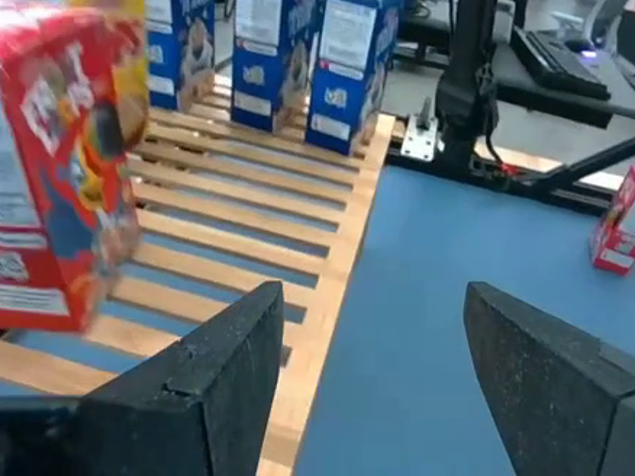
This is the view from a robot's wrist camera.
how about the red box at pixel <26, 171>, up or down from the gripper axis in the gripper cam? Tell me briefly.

Nudge it up.

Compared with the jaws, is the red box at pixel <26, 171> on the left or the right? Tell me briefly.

It's left for the red box at pixel <26, 171>.

